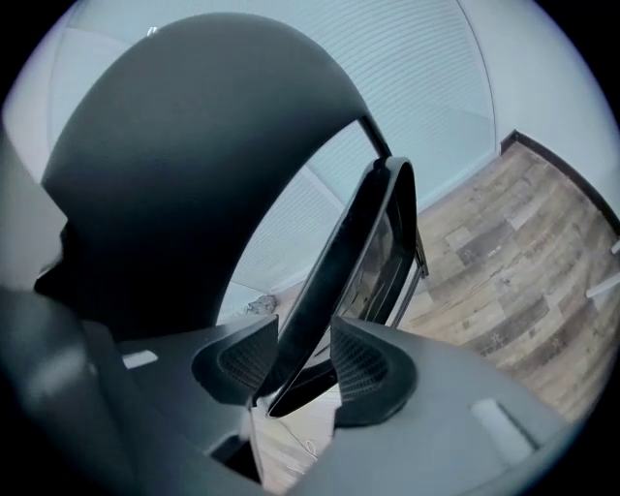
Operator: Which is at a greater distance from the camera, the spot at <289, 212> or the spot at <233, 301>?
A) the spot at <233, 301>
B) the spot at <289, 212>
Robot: A
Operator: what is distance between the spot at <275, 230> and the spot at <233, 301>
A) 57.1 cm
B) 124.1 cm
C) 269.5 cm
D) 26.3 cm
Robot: B
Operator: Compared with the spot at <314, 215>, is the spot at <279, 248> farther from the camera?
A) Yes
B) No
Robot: A
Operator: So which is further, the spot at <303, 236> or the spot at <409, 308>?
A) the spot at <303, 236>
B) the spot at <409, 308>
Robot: A
